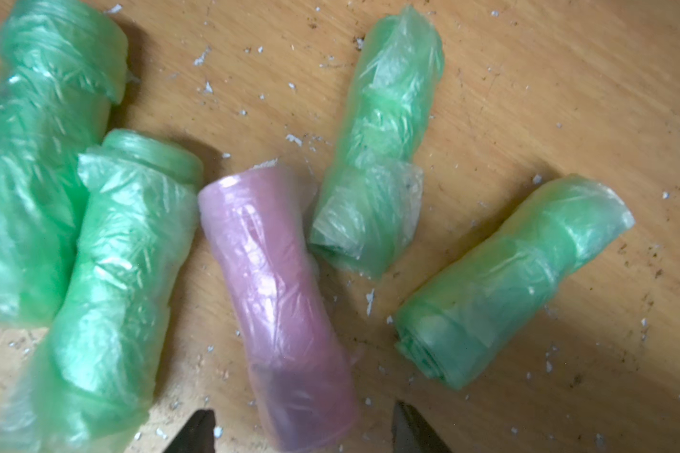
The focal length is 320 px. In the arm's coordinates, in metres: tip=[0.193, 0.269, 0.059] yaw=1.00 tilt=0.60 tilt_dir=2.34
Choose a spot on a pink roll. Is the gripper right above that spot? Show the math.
Pink roll: at (301, 381)
Spot straight below the gripper: (289, 400)
Gap right in the image ≈ 0.004 m
Gap up in the image ≈ 0.006 m
Image right, in the arm's axes = (cos(yaw), sin(yaw)) = (cos(1.00), sin(1.00)) = (0.540, 0.841)
Image up, in the arm's axes = (-sin(yaw), cos(yaw)) = (-0.841, 0.540)
Move = gap right * image right + gap up * image up = 0.004 * (0.540, 0.841) + 0.006 * (-0.841, 0.540) = (-0.003, 0.007) m
Goal = tip + move = (0.193, 0.269) + (-0.003, 0.007) = (0.190, 0.276) m
Distance to move = sqrt((-0.003)^2 + 0.007^2) = 0.008 m
Lined up (within 0.02 m)? 0.008 < 0.02, so yes
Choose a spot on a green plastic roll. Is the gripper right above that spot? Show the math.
Green plastic roll: at (460, 318)
Spot straight below the gripper: (289, 400)
Gap right in the image ≈ 0.071 m
Gap up in the image ≈ 0.027 m
Image right, in the arm's axes = (cos(yaw), sin(yaw)) = (cos(1.00), sin(1.00)) = (0.540, 0.841)
Image up, in the arm's axes = (-sin(yaw), cos(yaw)) = (-0.841, 0.540)
Move = gap right * image right + gap up * image up = 0.071 * (0.540, 0.841) + 0.027 * (-0.841, 0.540) = (0.016, 0.074) m
Goal = tip + move = (0.193, 0.269) + (0.016, 0.074) = (0.209, 0.343) m
Distance to move = sqrt(0.016^2 + 0.074^2) = 0.076 m
Lined up (within 0.02 m)? 0.076 >= 0.02, so no
